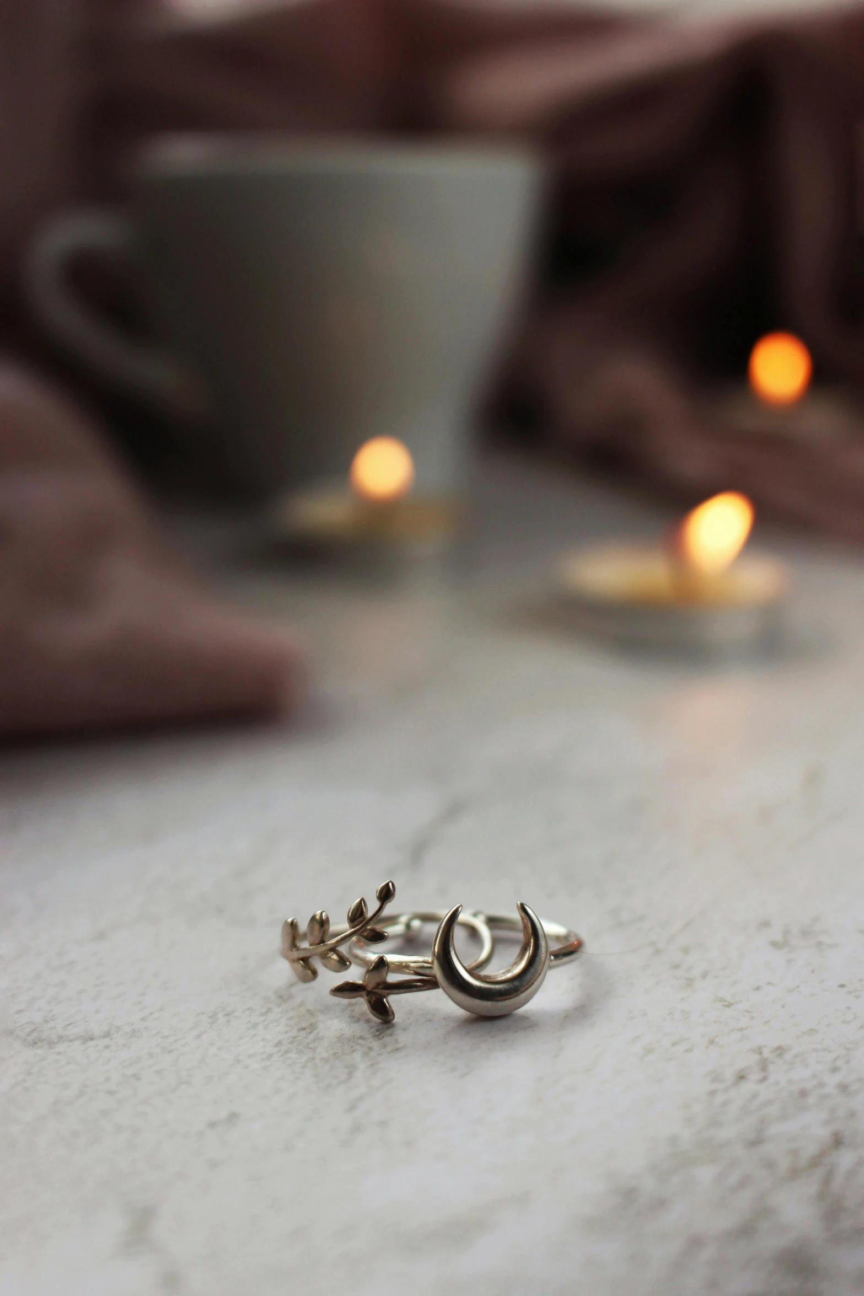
1. need width of the mug handle
2.4cm
2. what depth is the mug handle at
43.5cm
3. Give the true size of the tea light candle located at column 681, row 585 along its longest axis.
3.7cm
4. Quick question, how long is the white ceramic mug?
9.7cm
5. What size is the mug handle along its longest edge?
5.0cm
